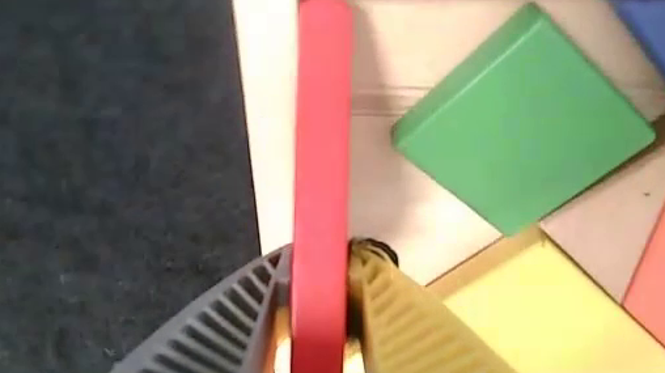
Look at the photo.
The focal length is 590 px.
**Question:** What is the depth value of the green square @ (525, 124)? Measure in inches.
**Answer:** 4.2 in, roughly.

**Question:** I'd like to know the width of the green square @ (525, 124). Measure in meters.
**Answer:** About 0.034 m.

